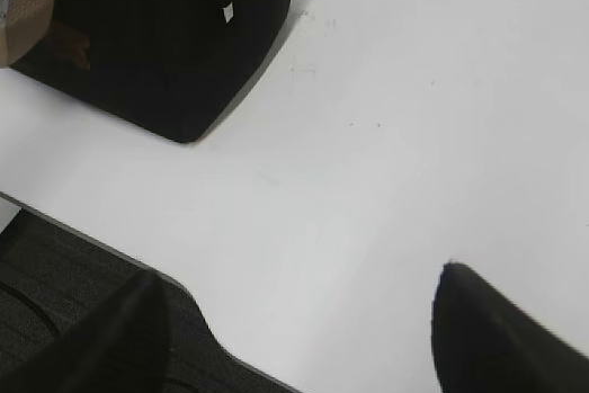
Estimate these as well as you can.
Query: Give the fingertip-relative position of the bag seen at (154,34), gripper frame. [cm] Format: JSON Use signs: + is right and up and forward.
Result: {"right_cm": -8.2, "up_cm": 2.6, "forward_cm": 23.7}
